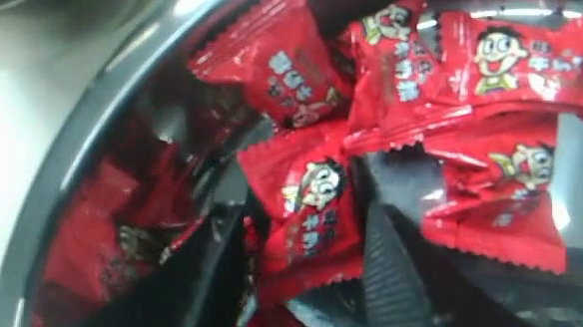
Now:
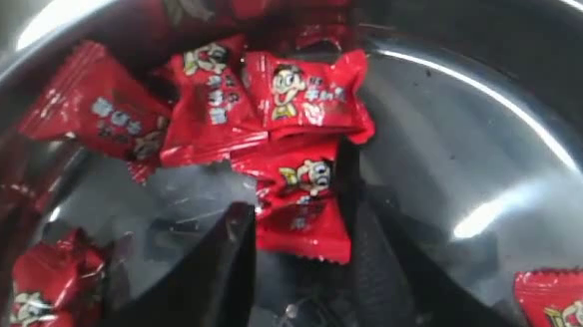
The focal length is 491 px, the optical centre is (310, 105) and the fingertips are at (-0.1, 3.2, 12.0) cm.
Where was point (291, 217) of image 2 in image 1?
[495, 212]
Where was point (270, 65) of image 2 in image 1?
[470, 27]
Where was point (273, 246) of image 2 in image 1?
[468, 244]
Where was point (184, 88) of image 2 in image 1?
[368, 60]
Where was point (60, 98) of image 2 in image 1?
[241, 41]
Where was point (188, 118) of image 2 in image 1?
[372, 95]
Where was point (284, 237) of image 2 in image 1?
[482, 235]
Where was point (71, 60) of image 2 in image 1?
[266, 2]
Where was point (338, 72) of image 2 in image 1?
[569, 37]
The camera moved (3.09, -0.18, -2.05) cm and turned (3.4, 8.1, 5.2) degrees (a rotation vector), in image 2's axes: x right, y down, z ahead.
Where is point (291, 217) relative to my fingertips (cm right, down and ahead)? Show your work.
Same point in image 1: (495, 212)
Lens distortion: small
Without the rotation = (495, 212) rotated by (-3.4, -8.1, -5.2) degrees = (431, 224)
Parallax in x = 431 - 291 = 140 px
Pixels from centre = 431 - 310 = 121 px
Depth = (focal length × move right - pixels from centre × move ahead) / parallax = (491 × 3.09 - 121 × (-2.05)) / 140 = (1517.19 - (-248.05)) / 140 = 1765.24 / 140 = 12.6 cm
Right of the camera = (x - centre x) × depth / focal length = (291 - 310) × 12.6 / 491 = -0.5 cm
Down from the camera = (y - centre y) × depth / focal length = (217 - 105) × 12.6 / 491 = 2.9 cm
Offset = (right, down, depth) - fingertips = (-0.5, 2.9, 12.6) - (-0.1, 3.2, 12.0) = (-0.4, -0.3, 0.6) cm
Between the fingers? maybe
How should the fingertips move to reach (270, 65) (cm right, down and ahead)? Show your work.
Same point in image 1: (470, 27)
Lens distortion: small
Without the rotation = (470, 27) rotated by (-3.4, -8.1, -5.2) degrees = (389, 48)
Parallax in x = 389 - 270 = 119 px
Pixels from centre = 389 - 310 = 79 px
Depth = (focal length × move right - pixels from centre × move ahead) / parallax = (491 × 3.09 - 79 × (-2.05)) / 119 = (1517.19 - (-161.95)) / 119 = 1679.14 / 119 = 14.1 cm
Right of the camera = (x - centre x) × depth / focal length = (270 - 310) × 14.1 / 491 = -1.1 cm
Down from the camera = (y - centre y) × depth / focal length = (65 - 105) × 14.1 / 491 = -1.1 cm
Offset = (right, down, depth) - fingertips = (-1.1, -1.1, 14.1) - (-0.1, 3.2, 12.0) = (-1.0, -4.3, 2.1) cm
Between the fingers? no
